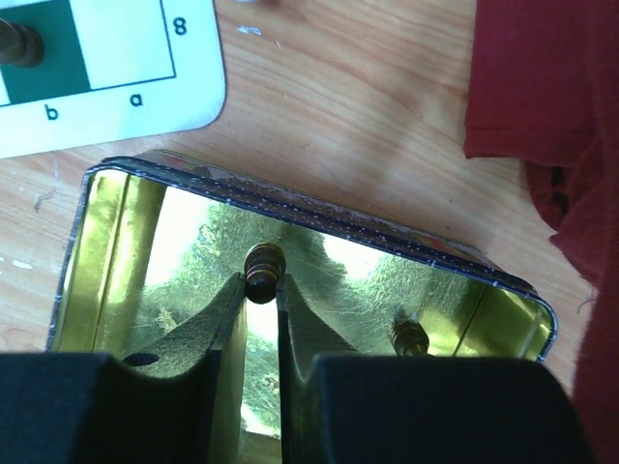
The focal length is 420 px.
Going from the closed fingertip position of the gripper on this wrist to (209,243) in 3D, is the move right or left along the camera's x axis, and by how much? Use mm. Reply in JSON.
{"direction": "left", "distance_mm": 28}

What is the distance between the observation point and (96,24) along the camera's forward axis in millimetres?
162

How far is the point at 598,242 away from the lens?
99 millimetres

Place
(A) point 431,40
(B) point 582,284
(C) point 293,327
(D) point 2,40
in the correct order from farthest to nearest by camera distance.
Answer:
(B) point 582,284
(A) point 431,40
(D) point 2,40
(C) point 293,327

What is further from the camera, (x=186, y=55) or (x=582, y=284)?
(x=582, y=284)

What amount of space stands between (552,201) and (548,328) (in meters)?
0.06

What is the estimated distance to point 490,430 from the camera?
31mm

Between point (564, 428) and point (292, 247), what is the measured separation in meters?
0.16

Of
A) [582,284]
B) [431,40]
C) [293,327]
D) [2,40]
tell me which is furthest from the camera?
[582,284]

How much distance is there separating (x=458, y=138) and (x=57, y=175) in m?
0.18

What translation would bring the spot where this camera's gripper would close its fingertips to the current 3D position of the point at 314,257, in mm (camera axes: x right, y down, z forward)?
(19, -7, 42)

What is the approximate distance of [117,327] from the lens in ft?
0.60

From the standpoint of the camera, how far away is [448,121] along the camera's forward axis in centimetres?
18.0

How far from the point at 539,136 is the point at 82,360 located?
0.15 meters

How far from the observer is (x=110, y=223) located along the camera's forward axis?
15.1 cm

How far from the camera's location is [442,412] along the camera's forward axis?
0.03 m

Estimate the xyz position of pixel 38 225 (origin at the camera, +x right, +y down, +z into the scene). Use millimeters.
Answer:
(-127, -3, 185)

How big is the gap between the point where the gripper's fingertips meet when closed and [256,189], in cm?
3.5

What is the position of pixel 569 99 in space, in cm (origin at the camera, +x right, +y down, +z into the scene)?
(8.3, -4.3, 13.8)

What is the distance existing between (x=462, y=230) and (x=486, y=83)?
64 millimetres

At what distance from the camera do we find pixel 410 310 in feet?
0.66

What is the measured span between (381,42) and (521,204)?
0.310 feet

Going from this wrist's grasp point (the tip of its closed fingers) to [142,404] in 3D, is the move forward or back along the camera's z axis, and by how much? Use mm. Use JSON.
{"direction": "back", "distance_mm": 105}

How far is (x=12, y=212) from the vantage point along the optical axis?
182 millimetres

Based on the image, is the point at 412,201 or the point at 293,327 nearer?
the point at 293,327

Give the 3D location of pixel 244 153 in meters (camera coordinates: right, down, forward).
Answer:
(-0.029, -0.034, 0.180)
